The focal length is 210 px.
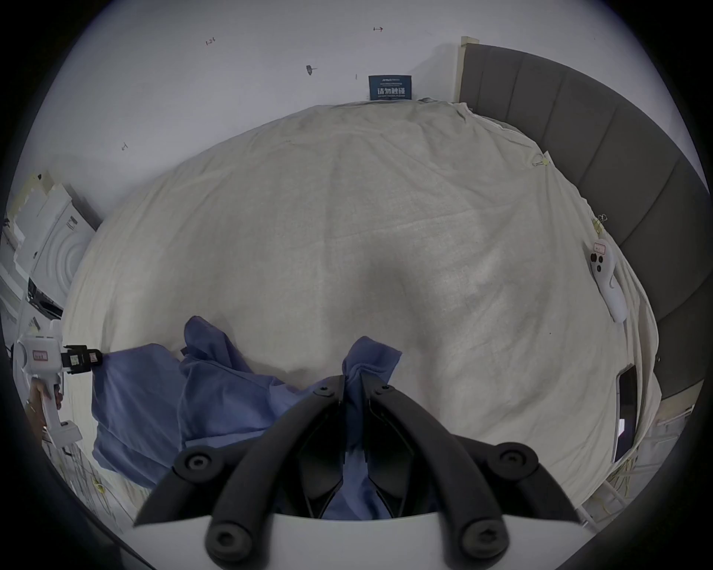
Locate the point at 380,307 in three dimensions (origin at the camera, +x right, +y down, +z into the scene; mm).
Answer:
(24, 22, 210)

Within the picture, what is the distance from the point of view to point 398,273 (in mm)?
224

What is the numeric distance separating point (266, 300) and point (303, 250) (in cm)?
7.5

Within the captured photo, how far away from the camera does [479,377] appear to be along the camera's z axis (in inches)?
6.62

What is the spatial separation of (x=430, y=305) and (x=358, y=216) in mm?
146

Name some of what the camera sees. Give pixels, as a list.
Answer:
- blue cloth (369,359)
- dark phone (626,409)
- white remote (607,281)
- blue sign (390,89)
- grey headboard (616,155)

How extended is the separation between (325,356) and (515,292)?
0.726 feet

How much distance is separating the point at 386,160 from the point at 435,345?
0.313m

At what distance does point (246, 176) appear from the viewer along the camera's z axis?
36.7cm

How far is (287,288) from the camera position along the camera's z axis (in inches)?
9.07

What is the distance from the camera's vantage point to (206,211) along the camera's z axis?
327mm

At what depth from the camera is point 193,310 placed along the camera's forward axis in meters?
0.228

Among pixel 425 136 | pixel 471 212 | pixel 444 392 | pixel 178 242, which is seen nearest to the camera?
pixel 444 392

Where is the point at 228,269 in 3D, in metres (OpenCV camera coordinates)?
(-0.173, -0.021, 0.251)

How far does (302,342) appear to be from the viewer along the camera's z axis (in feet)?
0.662

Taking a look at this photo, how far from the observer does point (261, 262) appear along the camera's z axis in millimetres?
250

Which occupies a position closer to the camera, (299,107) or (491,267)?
(491,267)

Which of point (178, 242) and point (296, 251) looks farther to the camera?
point (178, 242)
